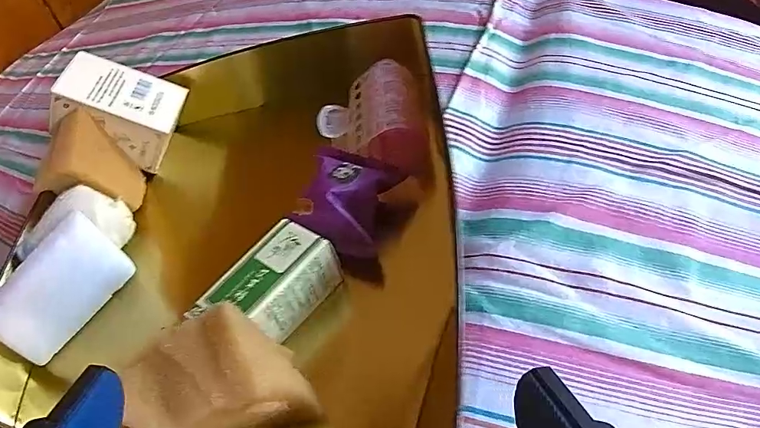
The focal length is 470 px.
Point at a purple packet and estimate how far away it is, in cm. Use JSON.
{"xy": [339, 207], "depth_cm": 23.0}
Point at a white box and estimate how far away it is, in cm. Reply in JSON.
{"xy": [139, 107], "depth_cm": 31.4}
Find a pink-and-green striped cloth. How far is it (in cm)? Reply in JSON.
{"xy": [654, 166], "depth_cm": 22.0}
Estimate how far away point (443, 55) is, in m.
0.328
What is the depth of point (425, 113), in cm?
24.7
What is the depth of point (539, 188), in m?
0.235
